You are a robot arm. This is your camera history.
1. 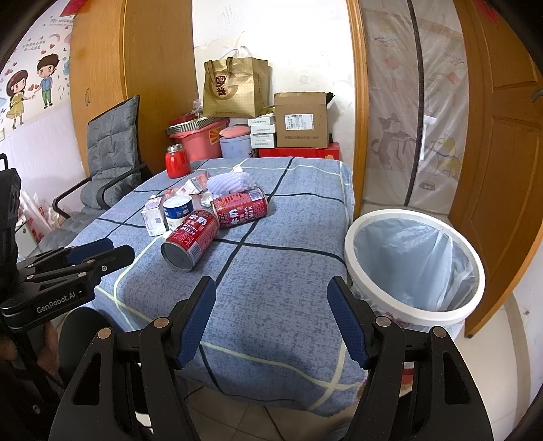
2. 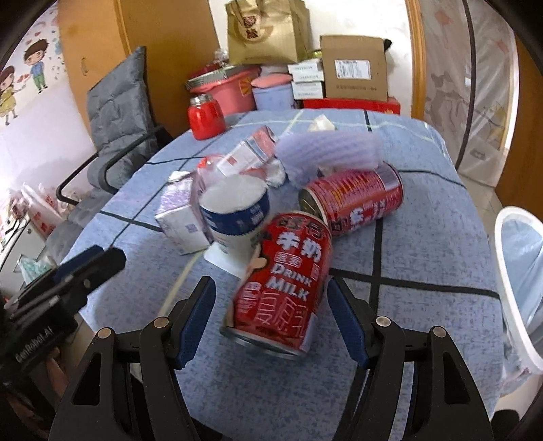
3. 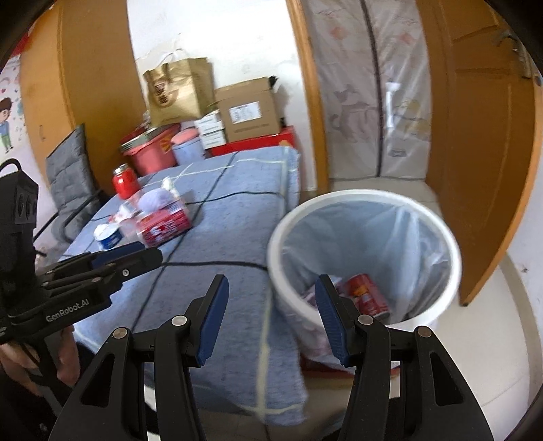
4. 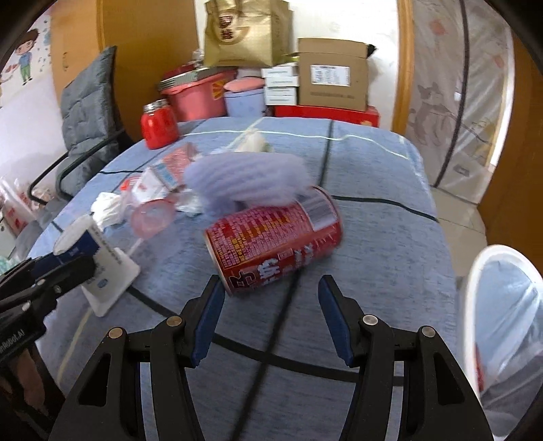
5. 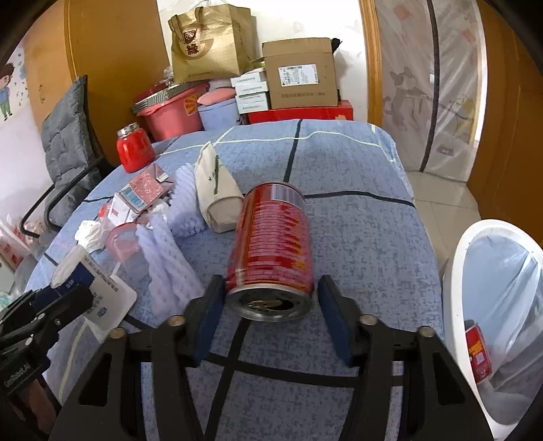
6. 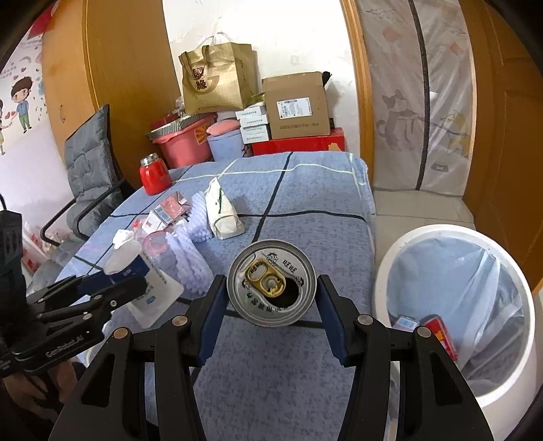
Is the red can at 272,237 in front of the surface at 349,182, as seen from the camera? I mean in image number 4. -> Yes
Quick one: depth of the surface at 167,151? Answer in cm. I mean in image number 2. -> 42.7 cm
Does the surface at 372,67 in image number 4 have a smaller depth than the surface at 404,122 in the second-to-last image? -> Yes
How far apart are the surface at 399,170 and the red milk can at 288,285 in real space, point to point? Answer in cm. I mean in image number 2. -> 22.5 cm
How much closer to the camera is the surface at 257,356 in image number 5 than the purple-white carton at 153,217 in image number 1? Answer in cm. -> 21.1 cm
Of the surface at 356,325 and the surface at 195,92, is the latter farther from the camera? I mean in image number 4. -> Yes
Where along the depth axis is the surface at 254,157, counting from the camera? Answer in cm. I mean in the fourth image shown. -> 12.6 cm
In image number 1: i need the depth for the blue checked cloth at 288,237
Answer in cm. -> 29.7 cm
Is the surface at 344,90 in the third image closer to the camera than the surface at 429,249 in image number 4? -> No
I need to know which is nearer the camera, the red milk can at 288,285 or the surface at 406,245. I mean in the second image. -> The red milk can at 288,285
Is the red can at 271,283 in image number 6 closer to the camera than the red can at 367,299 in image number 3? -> Yes
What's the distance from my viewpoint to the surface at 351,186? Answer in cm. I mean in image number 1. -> 49.9 cm
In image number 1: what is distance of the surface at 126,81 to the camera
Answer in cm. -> 59.1 cm
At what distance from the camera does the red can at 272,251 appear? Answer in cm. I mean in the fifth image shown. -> 10.4 cm
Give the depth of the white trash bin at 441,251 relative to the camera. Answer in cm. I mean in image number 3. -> 20.0 cm
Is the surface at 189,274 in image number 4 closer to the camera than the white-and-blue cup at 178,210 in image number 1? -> Yes
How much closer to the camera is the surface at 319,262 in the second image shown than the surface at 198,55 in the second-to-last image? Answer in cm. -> 40.0 cm
